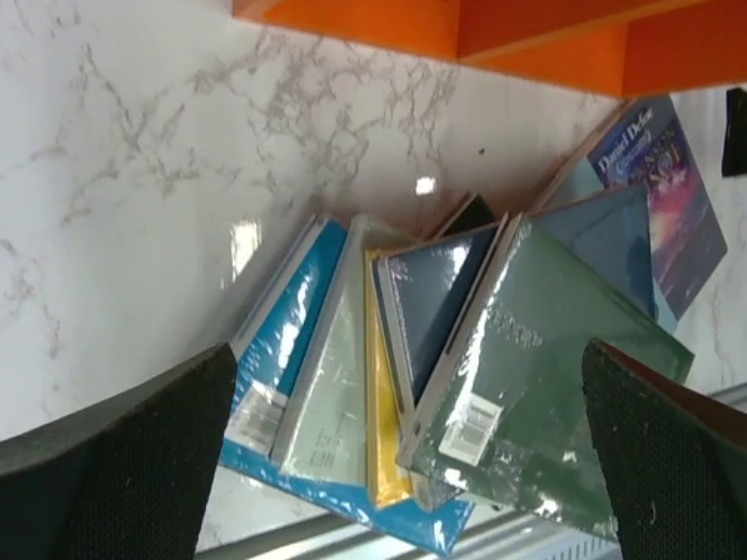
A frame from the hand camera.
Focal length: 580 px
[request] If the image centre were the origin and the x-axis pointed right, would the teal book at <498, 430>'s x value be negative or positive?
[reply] positive
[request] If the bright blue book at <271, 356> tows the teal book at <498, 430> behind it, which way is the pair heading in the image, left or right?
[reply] left
